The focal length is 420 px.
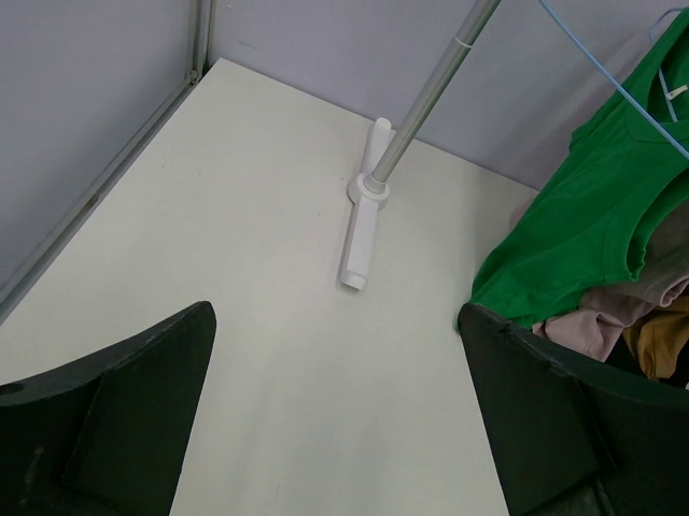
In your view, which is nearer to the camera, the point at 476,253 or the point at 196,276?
the point at 196,276

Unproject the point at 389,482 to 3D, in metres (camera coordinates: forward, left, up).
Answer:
(0.412, -0.043, -0.218)

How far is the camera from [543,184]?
821mm

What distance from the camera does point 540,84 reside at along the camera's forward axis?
67.4 cm

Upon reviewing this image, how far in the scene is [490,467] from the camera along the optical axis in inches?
17.94

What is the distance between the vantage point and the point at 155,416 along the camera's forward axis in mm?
105

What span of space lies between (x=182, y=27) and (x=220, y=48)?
88 mm

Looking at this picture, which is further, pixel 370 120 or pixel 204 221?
pixel 370 120

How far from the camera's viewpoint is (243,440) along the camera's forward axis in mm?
392

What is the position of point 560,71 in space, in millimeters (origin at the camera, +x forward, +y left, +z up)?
(653, -337, 300)

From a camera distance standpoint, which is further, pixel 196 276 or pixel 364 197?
pixel 364 197

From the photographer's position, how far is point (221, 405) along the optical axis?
1.323 feet

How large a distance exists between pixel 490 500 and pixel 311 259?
1.105 feet

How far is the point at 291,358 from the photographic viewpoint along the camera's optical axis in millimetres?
455

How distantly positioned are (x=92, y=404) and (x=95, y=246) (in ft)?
1.449

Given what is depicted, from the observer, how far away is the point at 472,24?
1.423 feet

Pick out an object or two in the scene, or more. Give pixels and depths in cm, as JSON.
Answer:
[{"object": "green hanging garment", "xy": [587, 215], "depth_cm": 49.1}]

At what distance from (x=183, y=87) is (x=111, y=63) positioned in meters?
0.214
